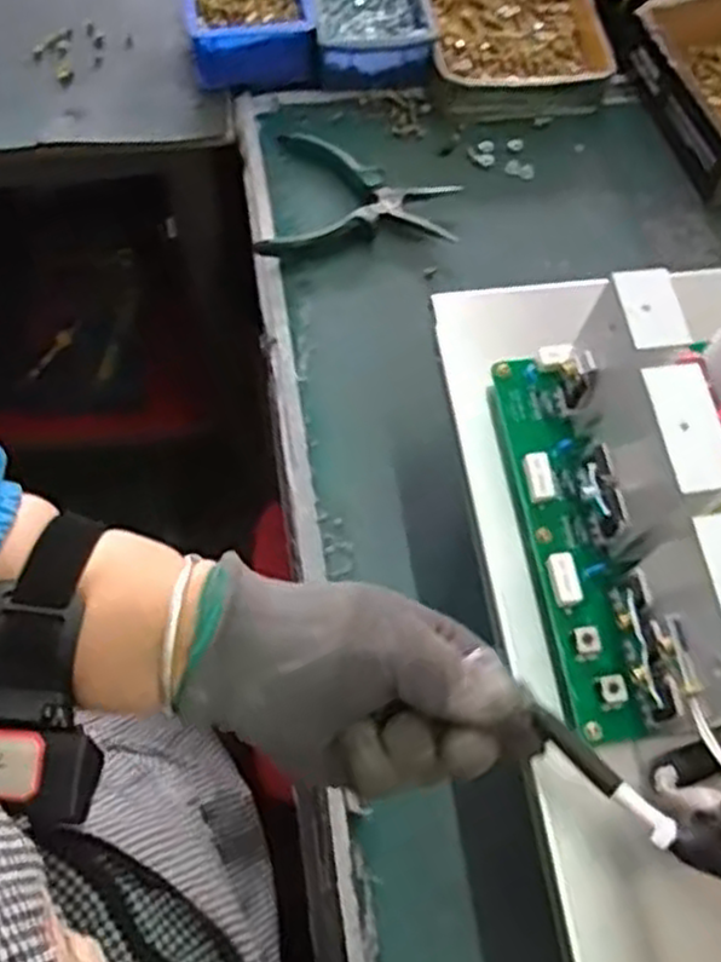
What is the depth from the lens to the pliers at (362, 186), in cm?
64.7
